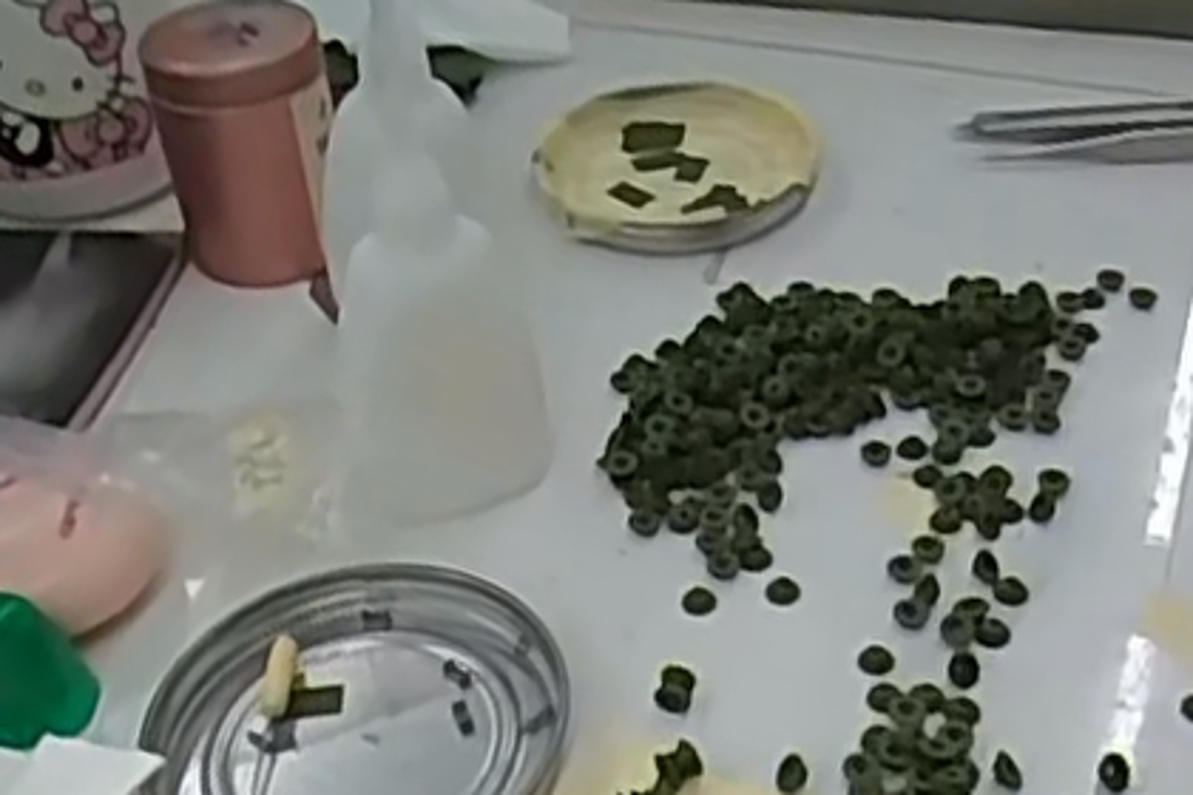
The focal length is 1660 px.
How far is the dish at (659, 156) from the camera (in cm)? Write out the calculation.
Endpoints: (533, 166), (820, 166)
Physical size ≈ 8.2 cm
Size in pixels = 820 - 533 = 287 px
Distance from the camera = focal length × physical size / size in pixels = 1660 × 8.2 / 287 = 47.4 cm
